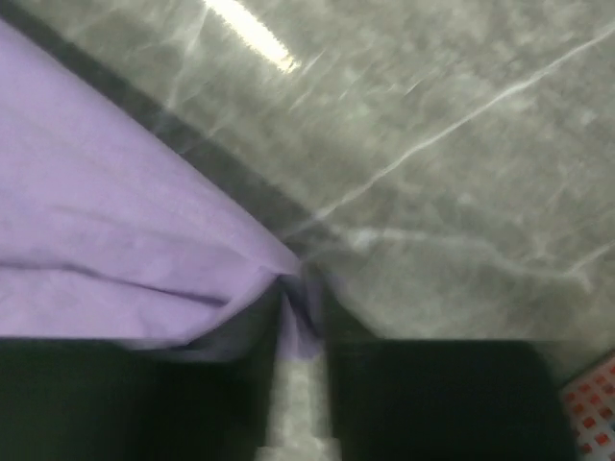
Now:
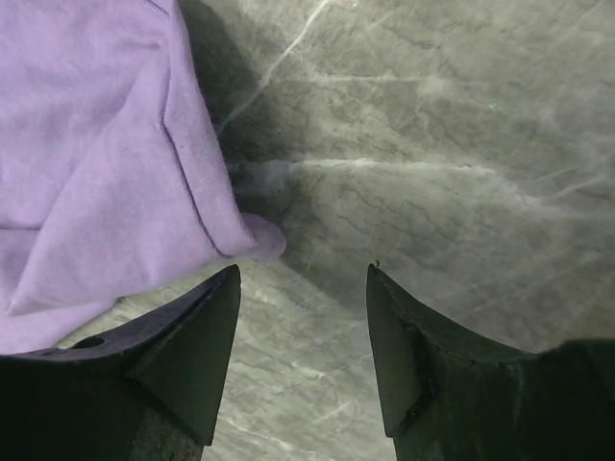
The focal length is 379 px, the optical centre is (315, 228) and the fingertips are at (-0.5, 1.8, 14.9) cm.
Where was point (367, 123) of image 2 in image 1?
[427, 214]
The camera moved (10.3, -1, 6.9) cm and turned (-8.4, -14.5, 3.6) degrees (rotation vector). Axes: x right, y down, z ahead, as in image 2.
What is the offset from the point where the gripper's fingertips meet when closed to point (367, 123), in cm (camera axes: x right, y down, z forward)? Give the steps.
Match in image 1: (427, 214)
Lens distortion: small
Without the rotation = (427, 214) rotated by (8.4, 14.5, -3.6) degrees = (543, 141)
Disparity in x = 543 − 367 = 176 px
Pixels from centre = 543 − 315 = 228 px
Depth = (focal length × move right − pixels from centre × move ahead) ÷ disparity = (379 × 10.3 − 228 × 6.9) ÷ 176 = (3903.7 − 1573.2) ÷ 176 = 2330.5 ÷ 176 = 13.2 cm
Right of the camera = (x − centre x) × depth ÷ focal length = (367 − 315) × 13.2 ÷ 379 = 1.8 cm
Down from the camera = (y − centre y) × depth ÷ focal length = (123 − 228) × 13.2 ÷ 379 = -3.7 cm
From the fingertips = (right, down, depth) − fingertips = (1.8, -3.7, 13.2) − (-0.5, 1.8, 14.9) = (2.3, -5.5, -1.7) cm
Between the fingers? no
